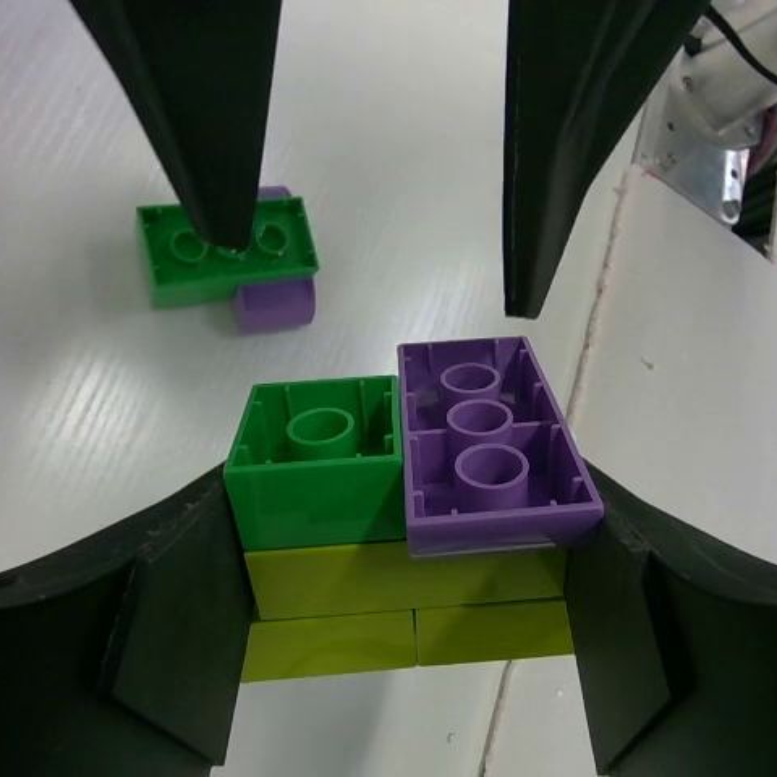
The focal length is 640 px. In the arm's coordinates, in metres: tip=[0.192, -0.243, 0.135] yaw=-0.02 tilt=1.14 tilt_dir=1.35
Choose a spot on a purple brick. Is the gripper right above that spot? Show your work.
Purple brick: pixel (496, 476)
Spot straight below the gripper: (411, 468)
Gap right in the image ~ 0.004 m
Gap up in the image ~ -0.005 m
Image right, in the arm's axes = (cos(yaw), sin(yaw)) = (cos(-0.02), sin(-0.02)) = (1.000, -0.020)
Image up, in the arm's axes = (-sin(yaw), cos(yaw)) = (0.020, 1.000)
Move = gap right * image right + gap up * image up = 0.004 * (1.000, -0.020) + (-0.005) * (0.020, 1.000) = (0.004, -0.005) m
New position = tip + move = (0.192, -0.243) + (0.004, -0.005) = (0.196, -0.248) m
Distance to move = sqrt(0.004**2 + (-0.005)**2) = 0.006 m
Lined up (within 0.02 m)? 0.006 < 0.02, so yes
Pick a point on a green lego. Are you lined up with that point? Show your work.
Green lego: pixel (191, 271)
Spot straight below the gripper: (411, 468)
Gap right in the image ~ -0.049 m
Gap up in the image ~ 0.082 m
Image right, in the arm's axes = (cos(yaw), sin(yaw)) = (cos(-0.02), sin(-0.02)) = (1.000, -0.020)
Image up, in the arm's axes = (-sin(yaw), cos(yaw)) = (0.020, 1.000)
Move = gap right * image right + gap up * image up = -0.049 * (1.000, -0.020) + 0.082 * (0.020, 1.000) = (-0.047, 0.083) m
New position = tip + move = (0.192, -0.243) + (-0.047, 0.083) = (0.145, -0.160) m
Distance to move = sqrt((-0.047)**2 + 0.083**2) = 0.095 m
Lined up (within 0.02 m)? 0.095 >= 0.02, so no
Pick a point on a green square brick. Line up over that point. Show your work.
Green square brick: pixel (313, 468)
Spot straight below the gripper: (411, 468)
Gap right in the image ~ -0.029 m
Gap up in the image ~ -0.004 m
Image right, in the arm's axes = (cos(yaw), sin(yaw)) = (cos(-0.02), sin(-0.02)) = (1.000, -0.020)
Image up, in the arm's axes = (-sin(yaw), cos(yaw)) = (0.020, 1.000)
Move = gap right * image right + gap up * image up = -0.029 * (1.000, -0.020) + (-0.004) * (0.020, 1.000) = (-0.029, -0.003) m
New position = tip + move = (0.192, -0.243) + (-0.029, -0.003) = (0.163, -0.246) m
Distance to move = sqrt((-0.029)**2 + (-0.003)**2) = 0.029 m
Lined up to begin with (within 0.02 m)? 0.029 >= 0.02, so no
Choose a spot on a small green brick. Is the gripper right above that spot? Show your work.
Small green brick: pixel (518, 630)
Spot straight below the gripper: (411, 468)
Gap right in the image ~ 0.021 m
Gap up in the image ~ -0.036 m
Image right, in the arm's axes = (cos(yaw), sin(yaw)) = (cos(-0.02), sin(-0.02)) = (1.000, -0.020)
Image up, in the arm's axes = (-sin(yaw), cos(yaw)) = (0.020, 1.000)
Move = gap right * image right + gap up * image up = 0.021 * (1.000, -0.020) + (-0.036) * (0.020, 1.000) = (0.020, -0.036) m
New position = tip + move = (0.192, -0.243) + (0.020, -0.036) = (0.212, -0.279) m
Distance to move = sqrt(0.020**2 + (-0.036)**2) = 0.041 m
Lined up (within 0.02 m)? 0.041 >= 0.02, so no
